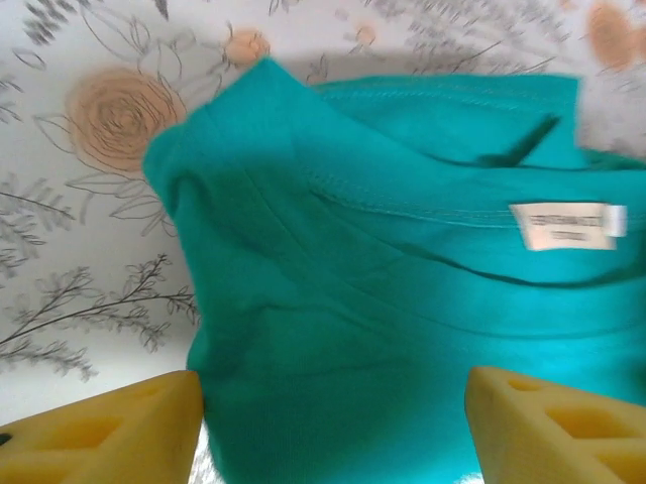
<question>Report the depth value at the spot at (139, 246). No need to be exact. Reply in plain English.</question>
<answer>Roughly 143 millimeters from the viewpoint.</answer>
<question>Farther one, the spot at (55, 357) or the spot at (187, 47)? Reply in plain English.</question>
<answer>I'd go with the spot at (187, 47).</answer>
<question>how far away is the spot at (440, 240) from the camera in this shot
No need to be exact. Reply in plain English.</question>
<answer>It's roughly 118 millimeters from the lens.</answer>
<question>Tell me how far into the scene the spot at (437, 428) sits, measured from the camera. No need to be exact. Reply in plain English.</question>
<answer>Somewhere near 112 millimeters.</answer>
